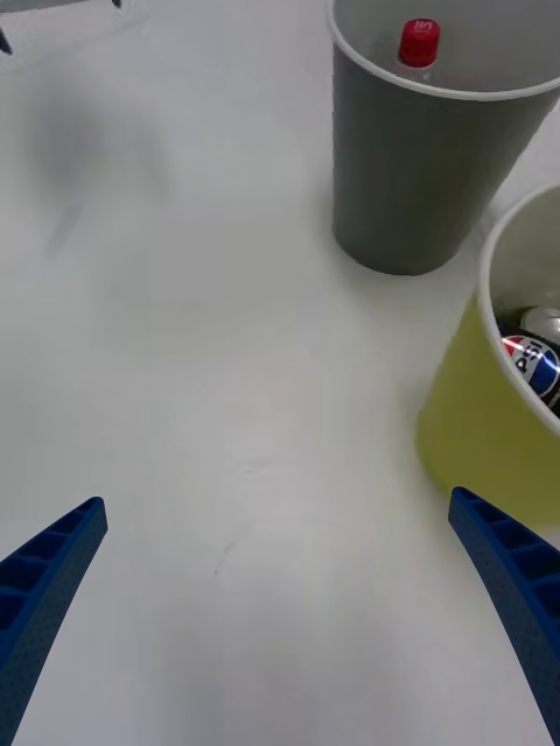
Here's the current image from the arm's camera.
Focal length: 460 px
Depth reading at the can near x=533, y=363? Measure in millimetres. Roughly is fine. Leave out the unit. 327
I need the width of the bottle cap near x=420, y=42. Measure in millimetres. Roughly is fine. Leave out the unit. 32
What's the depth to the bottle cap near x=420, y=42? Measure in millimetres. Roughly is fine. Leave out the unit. 368
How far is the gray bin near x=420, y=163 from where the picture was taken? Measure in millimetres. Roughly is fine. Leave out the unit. 371
